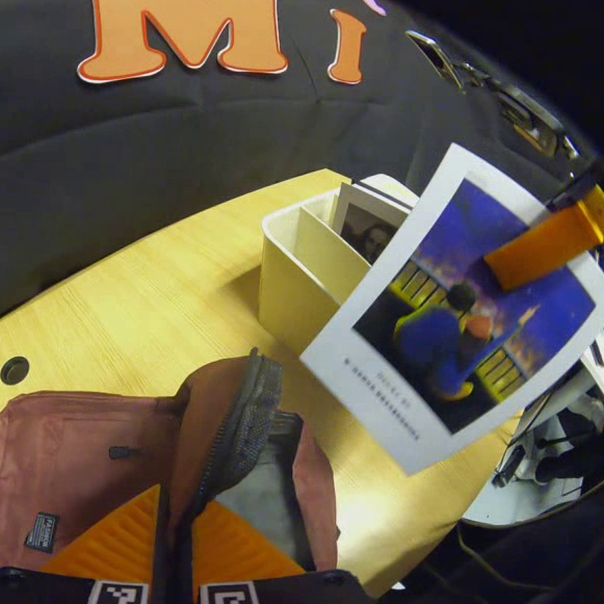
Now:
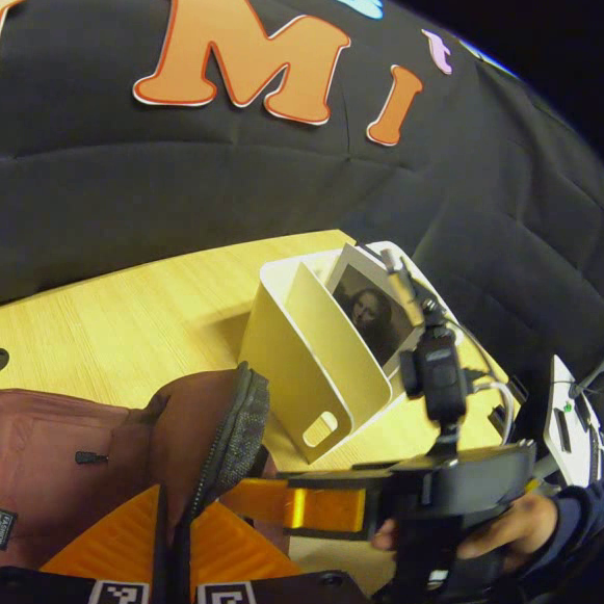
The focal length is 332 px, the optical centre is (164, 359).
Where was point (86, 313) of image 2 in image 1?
[95, 302]
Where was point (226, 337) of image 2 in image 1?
[242, 296]
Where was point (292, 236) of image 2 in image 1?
[283, 182]
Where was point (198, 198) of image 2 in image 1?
[176, 163]
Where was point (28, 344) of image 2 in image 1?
[44, 346]
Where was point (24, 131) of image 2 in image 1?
out of view
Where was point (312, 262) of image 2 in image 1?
[312, 206]
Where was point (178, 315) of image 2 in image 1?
[188, 284]
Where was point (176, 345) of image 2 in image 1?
[193, 315]
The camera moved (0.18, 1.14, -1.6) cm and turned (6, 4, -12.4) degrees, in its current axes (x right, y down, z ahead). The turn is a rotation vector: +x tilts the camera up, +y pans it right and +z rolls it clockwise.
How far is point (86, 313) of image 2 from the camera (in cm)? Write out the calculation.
Match in image 1: (95, 302)
Lens distortion: too large to triangulate
Depth by eye: about 60.9 cm
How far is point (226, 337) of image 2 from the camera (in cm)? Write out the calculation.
Match in image 1: (242, 296)
Lens distortion: too large to triangulate
Depth by eye: about 58.6 cm
